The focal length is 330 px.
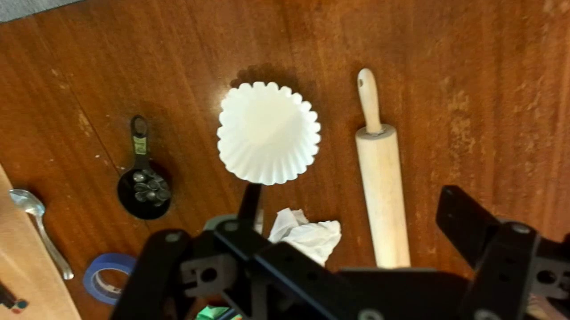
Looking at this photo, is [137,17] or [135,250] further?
[135,250]

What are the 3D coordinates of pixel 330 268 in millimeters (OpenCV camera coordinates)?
(84, 208, 633)

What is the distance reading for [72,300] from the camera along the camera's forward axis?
63.8 centimetres

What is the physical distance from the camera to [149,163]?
0.48 meters

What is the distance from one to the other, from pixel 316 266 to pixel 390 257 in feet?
1.71

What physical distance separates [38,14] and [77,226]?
13.31 inches

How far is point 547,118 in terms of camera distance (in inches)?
19.96

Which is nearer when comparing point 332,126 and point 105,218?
point 332,126

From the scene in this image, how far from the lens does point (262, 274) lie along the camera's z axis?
0.300 ft

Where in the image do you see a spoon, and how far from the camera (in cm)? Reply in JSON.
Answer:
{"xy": [30, 203], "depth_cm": 52.4}

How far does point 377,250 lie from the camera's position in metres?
0.57

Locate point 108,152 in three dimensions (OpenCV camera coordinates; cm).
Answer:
(-27.7, -1.5, 50.6)

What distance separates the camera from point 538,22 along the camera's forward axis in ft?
1.45

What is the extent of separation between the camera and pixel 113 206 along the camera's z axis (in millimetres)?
551

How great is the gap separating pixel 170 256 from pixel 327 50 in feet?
1.33

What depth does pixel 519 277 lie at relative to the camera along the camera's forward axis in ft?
0.28

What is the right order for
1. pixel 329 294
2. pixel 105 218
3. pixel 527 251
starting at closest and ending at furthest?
pixel 329 294 < pixel 527 251 < pixel 105 218

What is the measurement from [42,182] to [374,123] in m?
0.53
